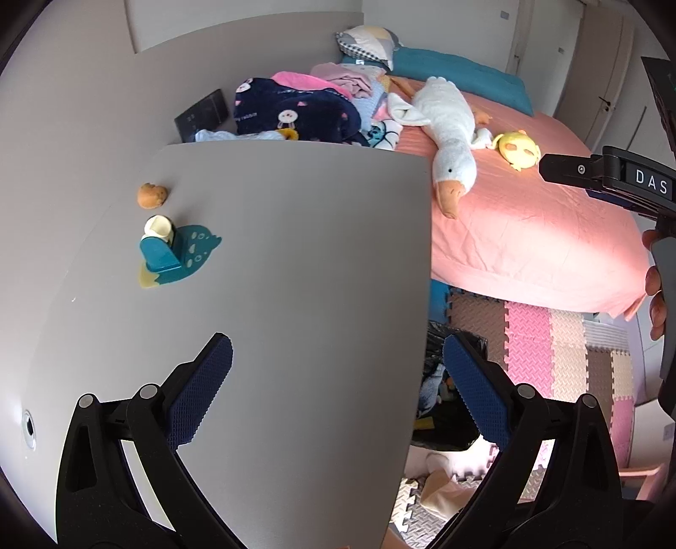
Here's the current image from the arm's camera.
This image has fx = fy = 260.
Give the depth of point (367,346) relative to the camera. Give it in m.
0.197 metres
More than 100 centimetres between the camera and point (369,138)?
no
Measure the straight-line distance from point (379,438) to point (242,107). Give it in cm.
65.6 centimetres
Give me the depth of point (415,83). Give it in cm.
126.9 centimetres
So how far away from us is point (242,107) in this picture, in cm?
49.6 centimetres
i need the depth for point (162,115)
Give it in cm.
35.8 centimetres
